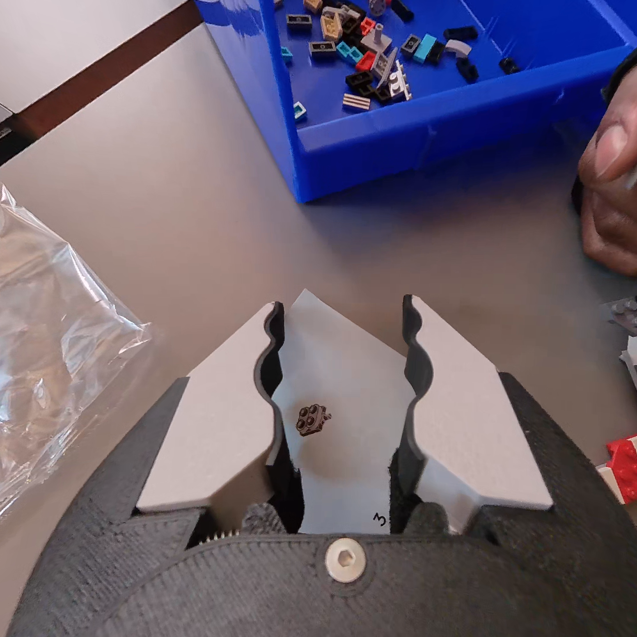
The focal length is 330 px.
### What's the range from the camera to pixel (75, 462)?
136 mm

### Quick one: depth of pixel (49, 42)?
214 mm

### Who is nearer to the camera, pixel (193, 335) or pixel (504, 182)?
pixel (193, 335)

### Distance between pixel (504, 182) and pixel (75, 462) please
260 mm

